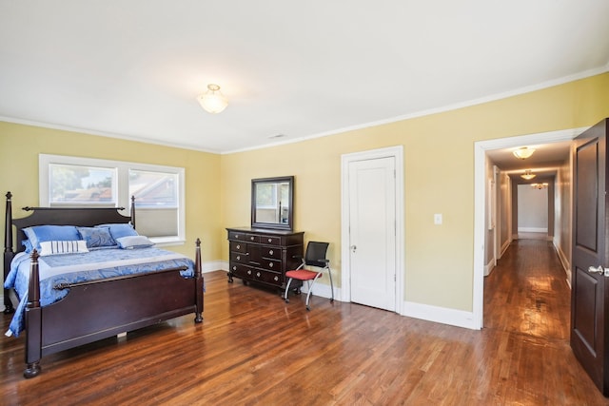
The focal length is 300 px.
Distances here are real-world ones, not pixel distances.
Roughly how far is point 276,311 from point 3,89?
3.82 m

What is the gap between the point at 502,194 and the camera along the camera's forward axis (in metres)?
8.05

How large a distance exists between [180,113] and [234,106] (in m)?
0.83

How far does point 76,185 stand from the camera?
15.1 feet

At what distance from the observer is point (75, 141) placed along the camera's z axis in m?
4.53

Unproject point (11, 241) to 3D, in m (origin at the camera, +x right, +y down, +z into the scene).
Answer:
(-3.88, 0.52, 3.94)

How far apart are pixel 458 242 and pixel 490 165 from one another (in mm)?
3553

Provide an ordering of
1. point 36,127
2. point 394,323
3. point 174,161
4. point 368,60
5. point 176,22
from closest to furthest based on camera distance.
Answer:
point 176,22 < point 368,60 < point 394,323 < point 36,127 < point 174,161

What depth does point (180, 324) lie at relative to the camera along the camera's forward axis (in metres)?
3.52

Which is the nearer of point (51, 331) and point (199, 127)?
point (51, 331)

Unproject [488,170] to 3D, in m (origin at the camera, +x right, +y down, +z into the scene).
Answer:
(3.55, -0.62, 5.73)

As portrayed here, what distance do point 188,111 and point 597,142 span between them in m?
4.03

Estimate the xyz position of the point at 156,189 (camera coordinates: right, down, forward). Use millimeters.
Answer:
(-2749, -247, 5523)

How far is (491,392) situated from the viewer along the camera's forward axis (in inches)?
86.9

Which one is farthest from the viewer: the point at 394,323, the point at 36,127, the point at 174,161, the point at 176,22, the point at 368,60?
the point at 174,161

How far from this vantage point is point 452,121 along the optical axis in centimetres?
345

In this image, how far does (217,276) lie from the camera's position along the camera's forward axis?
5848 millimetres

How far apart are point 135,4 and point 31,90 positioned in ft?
7.29

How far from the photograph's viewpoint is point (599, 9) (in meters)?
1.77

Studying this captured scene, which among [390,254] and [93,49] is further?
[390,254]

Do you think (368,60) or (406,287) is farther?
(406,287)

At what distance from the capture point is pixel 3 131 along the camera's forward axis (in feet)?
12.9

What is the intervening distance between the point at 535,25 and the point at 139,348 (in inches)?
164
